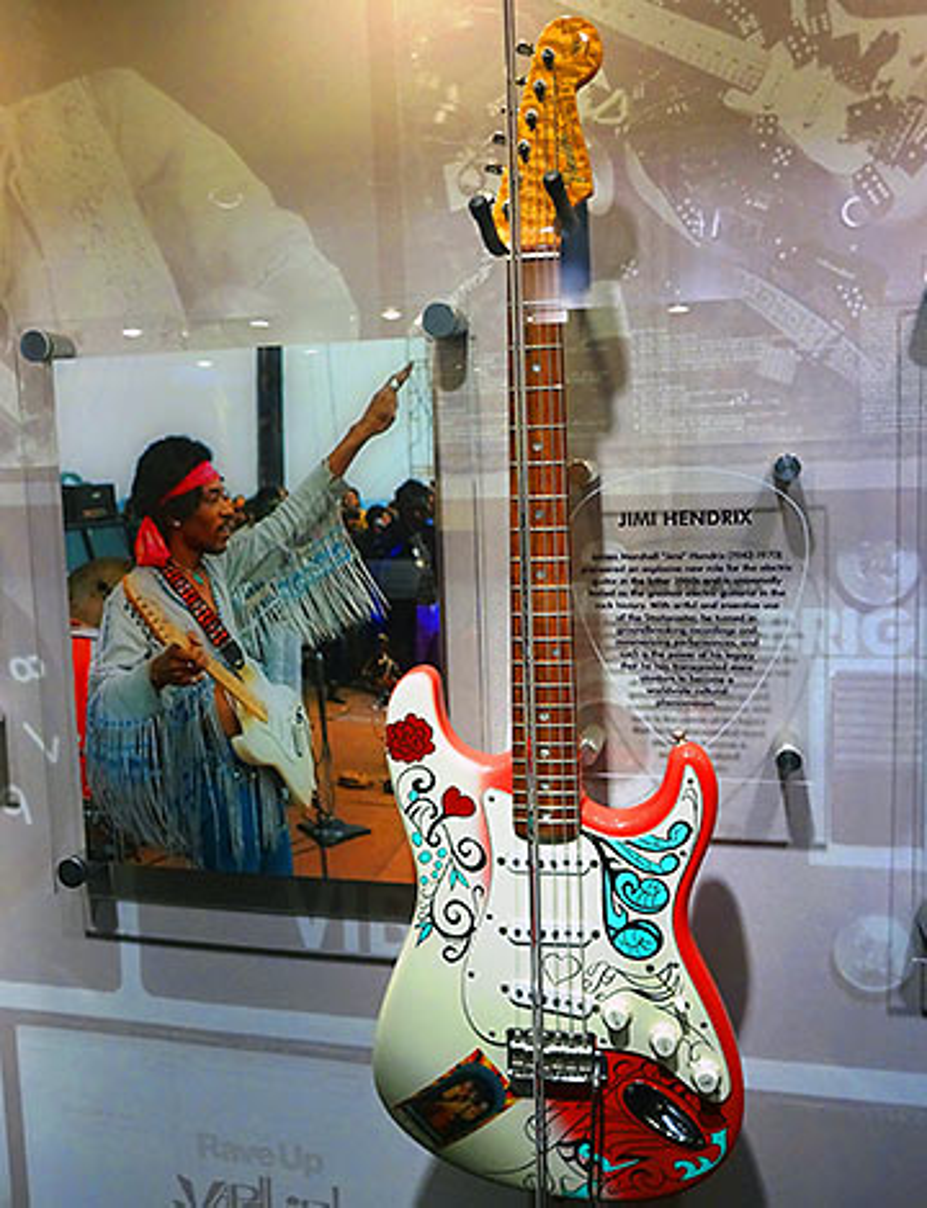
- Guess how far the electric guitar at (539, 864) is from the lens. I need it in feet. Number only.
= 5
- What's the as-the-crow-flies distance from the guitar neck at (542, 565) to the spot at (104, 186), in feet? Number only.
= 2
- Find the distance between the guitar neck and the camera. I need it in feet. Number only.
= 5
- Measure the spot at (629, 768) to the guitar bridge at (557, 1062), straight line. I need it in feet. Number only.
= 1
